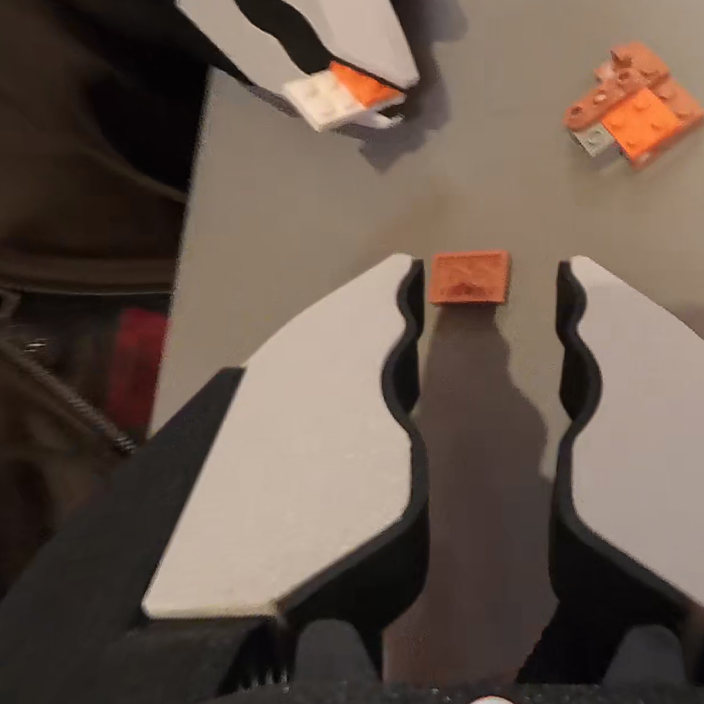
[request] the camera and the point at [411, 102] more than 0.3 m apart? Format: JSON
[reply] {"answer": false}
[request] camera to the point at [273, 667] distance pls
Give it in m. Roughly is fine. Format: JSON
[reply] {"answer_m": 0.07}
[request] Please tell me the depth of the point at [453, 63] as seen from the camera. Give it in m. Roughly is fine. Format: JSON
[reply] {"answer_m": 0.21}
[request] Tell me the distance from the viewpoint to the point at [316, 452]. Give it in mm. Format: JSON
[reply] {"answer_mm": 84}
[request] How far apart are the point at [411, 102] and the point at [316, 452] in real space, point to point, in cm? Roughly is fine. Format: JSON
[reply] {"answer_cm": 17}
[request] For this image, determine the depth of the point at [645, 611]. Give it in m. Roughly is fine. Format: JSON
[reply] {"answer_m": 0.06}
